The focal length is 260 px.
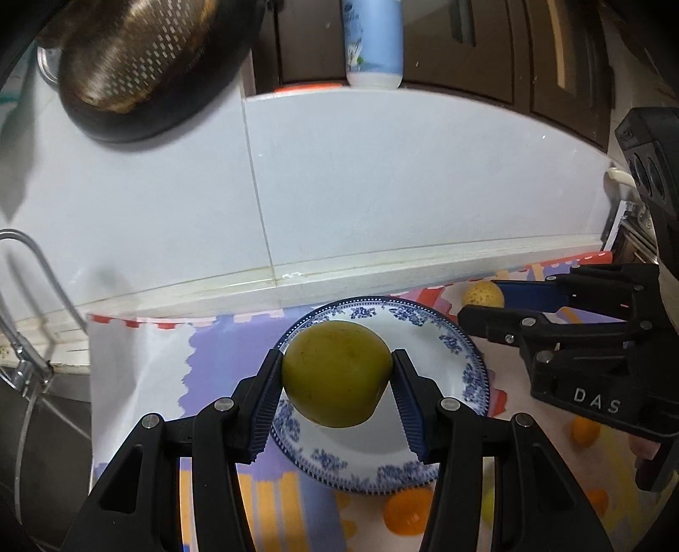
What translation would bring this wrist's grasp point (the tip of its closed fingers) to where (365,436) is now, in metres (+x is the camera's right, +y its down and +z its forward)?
(0.024, 0.090, 0.064)

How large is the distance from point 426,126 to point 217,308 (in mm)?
313

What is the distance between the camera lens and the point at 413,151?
23.3 cm

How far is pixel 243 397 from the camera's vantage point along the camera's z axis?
0.264ft

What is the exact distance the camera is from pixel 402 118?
209mm

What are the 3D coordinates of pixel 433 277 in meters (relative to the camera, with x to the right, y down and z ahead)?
(0.126, -0.015, 0.324)

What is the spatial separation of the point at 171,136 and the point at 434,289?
1.147 ft

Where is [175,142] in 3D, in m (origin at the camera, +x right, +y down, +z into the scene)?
(-0.151, -0.137, 0.183)

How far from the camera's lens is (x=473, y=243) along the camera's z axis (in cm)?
32.0

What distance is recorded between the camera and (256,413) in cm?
7.4

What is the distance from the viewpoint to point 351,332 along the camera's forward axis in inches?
4.02

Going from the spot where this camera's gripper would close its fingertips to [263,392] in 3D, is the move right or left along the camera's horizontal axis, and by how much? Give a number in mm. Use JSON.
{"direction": "left", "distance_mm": 26}

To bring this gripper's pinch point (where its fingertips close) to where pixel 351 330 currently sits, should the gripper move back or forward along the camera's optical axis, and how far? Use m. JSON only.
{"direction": "back", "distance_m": 0.026}

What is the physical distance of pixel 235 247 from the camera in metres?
0.269

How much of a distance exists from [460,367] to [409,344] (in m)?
0.061

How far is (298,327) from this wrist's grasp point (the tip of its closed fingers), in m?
0.158

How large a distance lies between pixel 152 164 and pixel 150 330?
19.7 cm

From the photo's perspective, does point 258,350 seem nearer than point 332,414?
No

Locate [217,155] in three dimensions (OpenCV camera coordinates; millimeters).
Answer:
(-111, -125, 203)

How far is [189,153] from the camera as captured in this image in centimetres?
19.4

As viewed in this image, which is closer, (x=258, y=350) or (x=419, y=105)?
(x=419, y=105)

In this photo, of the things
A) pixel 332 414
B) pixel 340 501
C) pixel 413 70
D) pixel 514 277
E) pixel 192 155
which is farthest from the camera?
pixel 514 277

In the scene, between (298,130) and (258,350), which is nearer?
(298,130)

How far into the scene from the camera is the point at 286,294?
30.2 centimetres

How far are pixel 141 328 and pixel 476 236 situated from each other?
0.455 metres

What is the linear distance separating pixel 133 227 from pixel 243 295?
0.160 metres

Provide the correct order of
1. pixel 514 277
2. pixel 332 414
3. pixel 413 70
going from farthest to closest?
pixel 514 277 → pixel 413 70 → pixel 332 414
